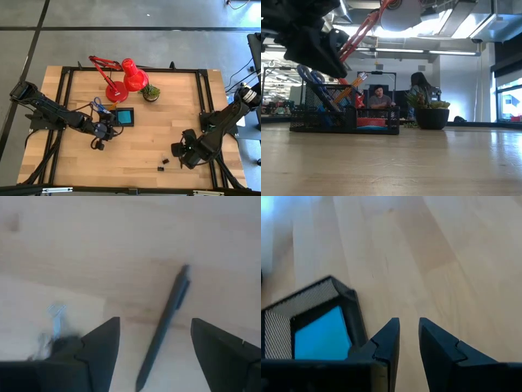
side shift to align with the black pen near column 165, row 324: right: 1.3 cm
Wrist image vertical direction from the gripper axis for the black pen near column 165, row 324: down
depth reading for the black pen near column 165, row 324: 17.7 cm
